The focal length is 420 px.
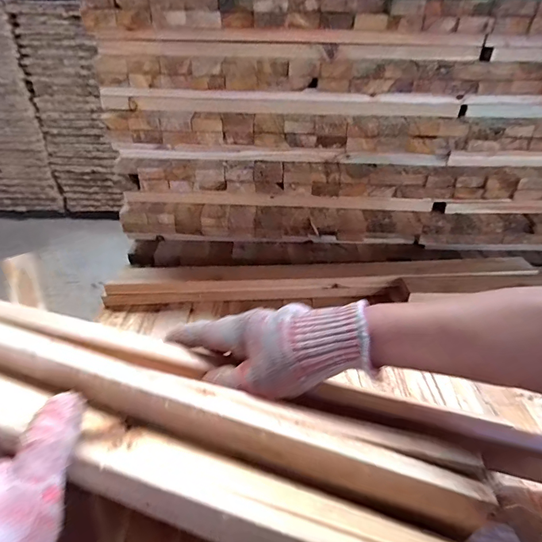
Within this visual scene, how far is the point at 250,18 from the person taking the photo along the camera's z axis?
527 millimetres

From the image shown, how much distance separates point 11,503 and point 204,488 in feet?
0.342

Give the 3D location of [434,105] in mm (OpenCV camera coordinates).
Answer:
(226, -228, 597)

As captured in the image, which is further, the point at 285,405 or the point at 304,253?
the point at 304,253

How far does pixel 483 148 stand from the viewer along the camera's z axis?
1.915 ft

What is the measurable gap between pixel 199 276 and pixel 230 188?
14.1cm

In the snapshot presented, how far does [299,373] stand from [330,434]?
1.84 inches

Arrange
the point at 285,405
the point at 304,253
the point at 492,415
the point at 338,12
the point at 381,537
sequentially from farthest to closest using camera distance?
the point at 304,253, the point at 338,12, the point at 492,415, the point at 285,405, the point at 381,537

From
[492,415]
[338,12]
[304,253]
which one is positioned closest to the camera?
[492,415]

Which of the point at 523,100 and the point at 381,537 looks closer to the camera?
the point at 381,537

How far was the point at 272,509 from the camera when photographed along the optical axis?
0.829ft

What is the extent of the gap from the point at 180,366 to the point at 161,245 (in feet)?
1.247

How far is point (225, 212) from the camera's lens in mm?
655

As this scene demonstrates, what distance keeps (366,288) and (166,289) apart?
27.8cm

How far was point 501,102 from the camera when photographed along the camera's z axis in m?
0.578

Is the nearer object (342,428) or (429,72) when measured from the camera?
(342,428)

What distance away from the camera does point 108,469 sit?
242mm

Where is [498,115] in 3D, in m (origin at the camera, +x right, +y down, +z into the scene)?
(0.315, -0.214, 0.601)

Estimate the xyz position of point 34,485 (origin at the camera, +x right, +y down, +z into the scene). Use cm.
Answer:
(-12.7, 11.5, 21.4)

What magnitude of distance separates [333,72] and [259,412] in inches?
17.61

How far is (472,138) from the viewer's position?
58.2 centimetres

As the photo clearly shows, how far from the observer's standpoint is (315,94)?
1.886 feet

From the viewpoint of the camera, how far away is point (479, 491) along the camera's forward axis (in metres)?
0.277
